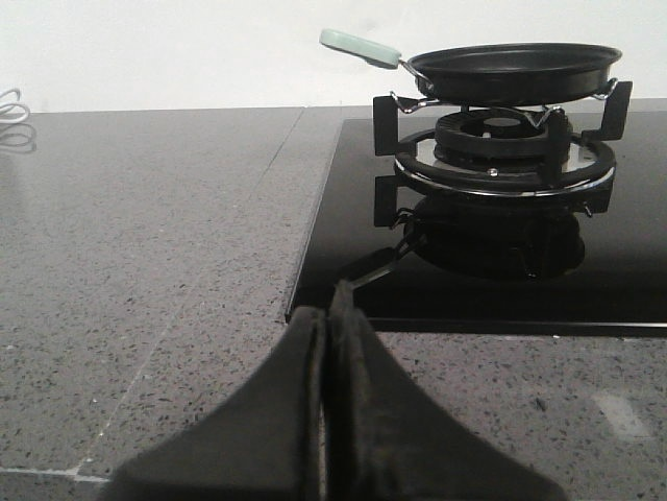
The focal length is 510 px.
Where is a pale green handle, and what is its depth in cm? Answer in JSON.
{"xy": [378, 54], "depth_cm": 38.5}
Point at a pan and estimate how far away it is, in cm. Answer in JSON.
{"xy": [554, 72], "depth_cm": 35.0}
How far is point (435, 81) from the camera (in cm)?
39.4
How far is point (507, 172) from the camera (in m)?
0.390
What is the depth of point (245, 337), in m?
0.246
